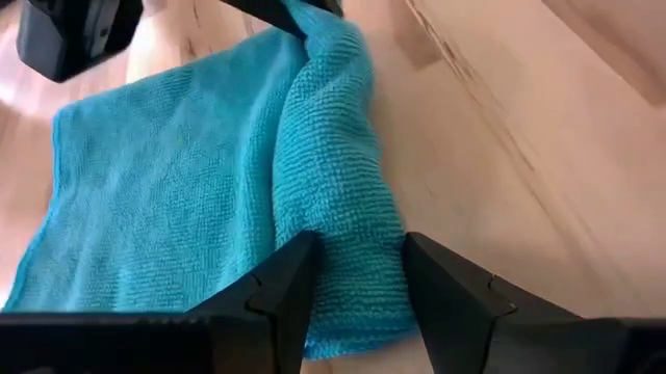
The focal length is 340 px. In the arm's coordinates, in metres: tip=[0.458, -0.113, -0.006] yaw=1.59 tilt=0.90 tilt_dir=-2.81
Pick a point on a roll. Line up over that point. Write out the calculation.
Roll: pixel (358, 291)
Spot straight below the gripper: (367, 248)
Gap right in the image ≈ -0.002 m
Gap up in the image ≈ -0.015 m
Image right, in the arm's axes = (cos(yaw), sin(yaw)) = (cos(1.59), sin(1.59)) = (-0.019, 1.000)
Image up, in the arm's axes = (-sin(yaw), cos(yaw)) = (-1.000, -0.019)
Move = gap right × image right + gap up × image up = -0.002 × (-0.019, 1.000) + (-0.015) × (-1.000, -0.019) = (0.015, -0.002) m
Goal = tip + move = (0.458, -0.113) + (0.015, -0.002) = (0.473, -0.115) m
Distance to move = √(0.015² + (-0.002)²) = 0.015 m
Lined up before moving (within 0.02 m)? 0.015 < 0.02, so yes
